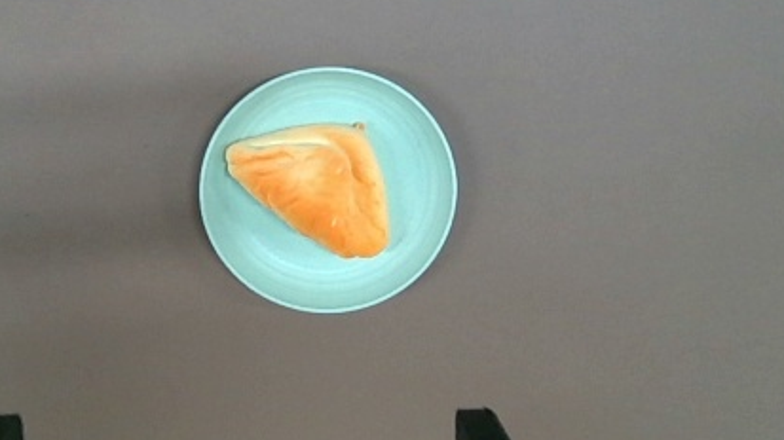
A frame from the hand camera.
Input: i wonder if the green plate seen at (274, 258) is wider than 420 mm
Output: no
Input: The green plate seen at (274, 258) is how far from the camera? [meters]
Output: 0.597
